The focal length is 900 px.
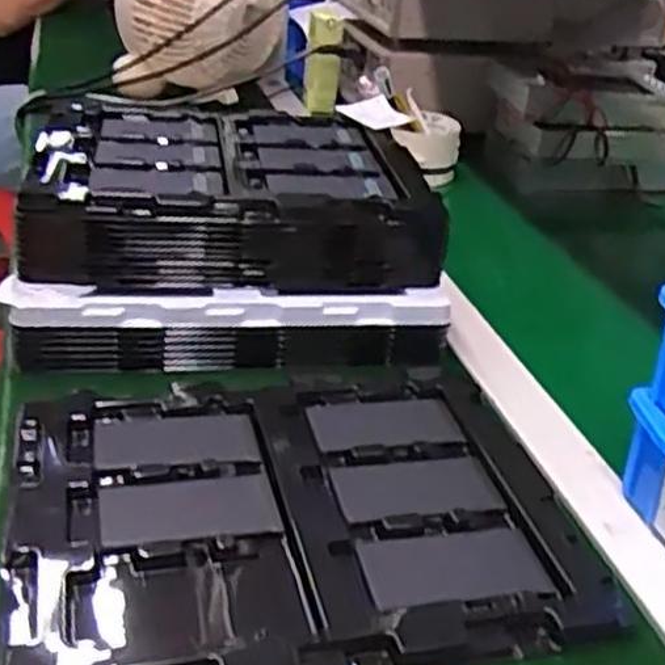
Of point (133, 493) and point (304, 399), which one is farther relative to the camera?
point (304, 399)

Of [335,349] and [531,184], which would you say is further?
[531,184]

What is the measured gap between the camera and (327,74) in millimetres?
1123

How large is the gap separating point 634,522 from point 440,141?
54.0 centimetres

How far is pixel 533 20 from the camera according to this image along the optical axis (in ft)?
3.389

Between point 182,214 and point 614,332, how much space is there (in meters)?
0.504

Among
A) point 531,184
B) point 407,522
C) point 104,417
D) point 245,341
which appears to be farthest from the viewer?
point 531,184

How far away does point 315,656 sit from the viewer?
388 mm

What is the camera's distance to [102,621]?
41.4 cm

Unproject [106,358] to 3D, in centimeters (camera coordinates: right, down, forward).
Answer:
(-14.3, 1.6, 57.1)

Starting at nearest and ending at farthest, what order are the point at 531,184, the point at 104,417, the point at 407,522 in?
1. the point at 407,522
2. the point at 104,417
3. the point at 531,184

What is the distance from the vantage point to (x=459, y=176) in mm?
963

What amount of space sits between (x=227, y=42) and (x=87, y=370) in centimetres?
58.2

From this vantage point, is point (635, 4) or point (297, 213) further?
point (635, 4)

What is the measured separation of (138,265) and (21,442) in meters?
0.135

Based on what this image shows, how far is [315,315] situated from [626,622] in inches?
10.39

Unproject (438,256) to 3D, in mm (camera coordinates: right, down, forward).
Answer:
(72, -52, 609)

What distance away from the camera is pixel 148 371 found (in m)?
0.576

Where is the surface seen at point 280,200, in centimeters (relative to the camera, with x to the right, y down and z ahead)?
(-3.5, -8.7, 59.0)

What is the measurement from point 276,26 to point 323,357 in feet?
1.895

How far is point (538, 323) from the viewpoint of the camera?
35.78 inches

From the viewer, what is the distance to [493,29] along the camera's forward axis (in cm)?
104.7

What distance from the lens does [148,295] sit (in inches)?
22.55
